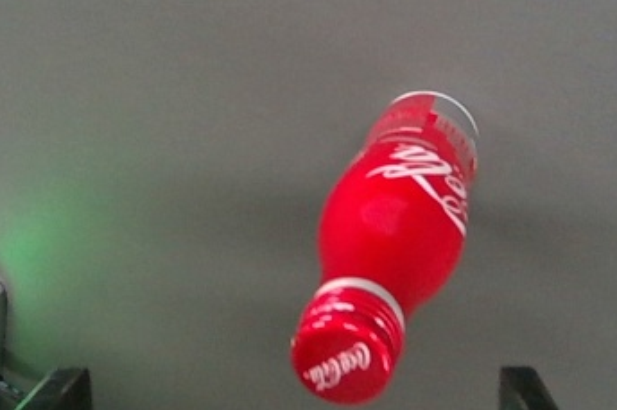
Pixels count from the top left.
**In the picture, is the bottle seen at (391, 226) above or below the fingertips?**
The bottle seen at (391, 226) appears above the fingertips in the picture.

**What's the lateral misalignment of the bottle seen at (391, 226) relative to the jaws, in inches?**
Best guess: 1 in right.

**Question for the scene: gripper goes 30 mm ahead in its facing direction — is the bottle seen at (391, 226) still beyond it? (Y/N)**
Y

